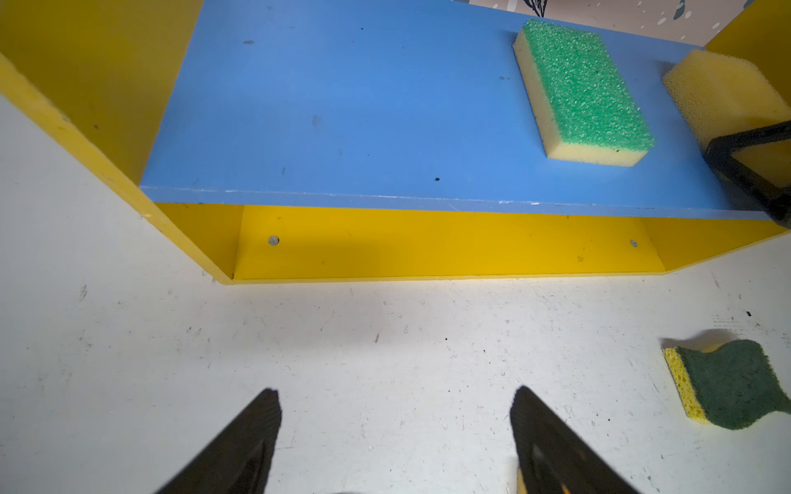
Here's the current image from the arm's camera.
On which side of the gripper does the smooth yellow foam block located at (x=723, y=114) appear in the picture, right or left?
right
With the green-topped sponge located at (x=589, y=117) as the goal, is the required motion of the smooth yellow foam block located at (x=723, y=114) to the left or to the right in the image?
left
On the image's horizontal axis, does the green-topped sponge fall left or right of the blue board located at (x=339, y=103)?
right
